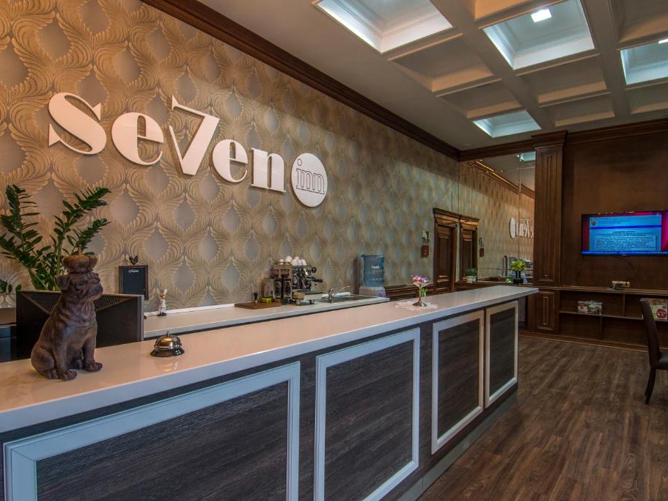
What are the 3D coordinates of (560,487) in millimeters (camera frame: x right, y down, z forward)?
(1378, 1443, 2423)

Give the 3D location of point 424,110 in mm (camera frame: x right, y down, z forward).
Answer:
(1309, -2040, 5722)

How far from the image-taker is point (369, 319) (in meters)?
1.92

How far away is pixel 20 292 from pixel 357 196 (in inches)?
169

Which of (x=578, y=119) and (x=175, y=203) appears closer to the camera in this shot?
(x=175, y=203)

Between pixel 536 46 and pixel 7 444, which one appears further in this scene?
pixel 536 46

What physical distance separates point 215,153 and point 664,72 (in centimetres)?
531

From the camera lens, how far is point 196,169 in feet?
10.6

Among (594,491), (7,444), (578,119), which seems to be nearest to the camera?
(7,444)

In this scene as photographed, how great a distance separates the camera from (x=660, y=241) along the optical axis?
603cm

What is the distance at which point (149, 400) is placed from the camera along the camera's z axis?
3.32ft

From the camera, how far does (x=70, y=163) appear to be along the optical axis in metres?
2.56

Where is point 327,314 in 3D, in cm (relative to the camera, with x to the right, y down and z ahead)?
(-4, 34, 205)

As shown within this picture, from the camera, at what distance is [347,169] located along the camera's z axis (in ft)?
16.6

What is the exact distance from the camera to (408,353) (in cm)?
211

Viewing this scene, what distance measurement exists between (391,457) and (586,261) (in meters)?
6.12

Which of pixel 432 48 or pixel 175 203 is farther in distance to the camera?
pixel 432 48

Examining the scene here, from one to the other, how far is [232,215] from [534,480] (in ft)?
9.92

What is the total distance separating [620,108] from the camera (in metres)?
5.60

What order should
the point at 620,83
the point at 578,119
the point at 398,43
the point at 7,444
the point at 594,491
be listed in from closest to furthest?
the point at 7,444
the point at 594,491
the point at 398,43
the point at 620,83
the point at 578,119

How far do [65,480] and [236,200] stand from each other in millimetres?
2935

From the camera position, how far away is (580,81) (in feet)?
16.6

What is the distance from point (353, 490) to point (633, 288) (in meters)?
6.44
